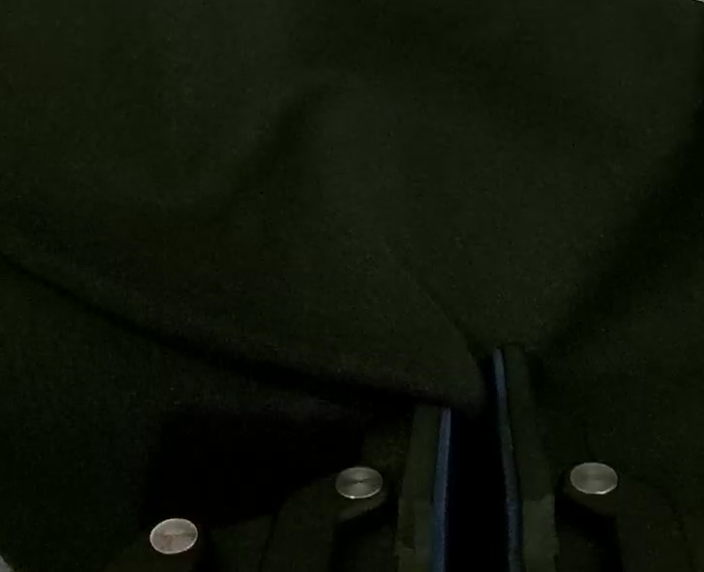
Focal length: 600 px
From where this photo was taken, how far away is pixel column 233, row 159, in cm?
14.3 cm
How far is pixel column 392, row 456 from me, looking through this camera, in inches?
3.6 in
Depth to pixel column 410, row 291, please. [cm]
12.2 cm
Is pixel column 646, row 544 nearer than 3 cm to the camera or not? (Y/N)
N
